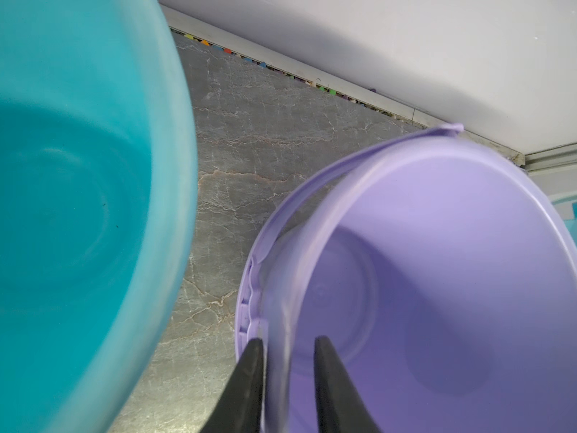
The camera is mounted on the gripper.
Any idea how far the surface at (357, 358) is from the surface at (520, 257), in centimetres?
13.3 centimetres
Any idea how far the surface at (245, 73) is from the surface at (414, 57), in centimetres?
20.8 centimetres
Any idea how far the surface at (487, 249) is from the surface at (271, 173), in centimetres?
19.9 centimetres
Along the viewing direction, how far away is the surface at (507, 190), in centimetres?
12.4 centimetres
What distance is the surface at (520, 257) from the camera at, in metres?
0.144 metres
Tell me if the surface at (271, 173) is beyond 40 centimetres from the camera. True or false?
False
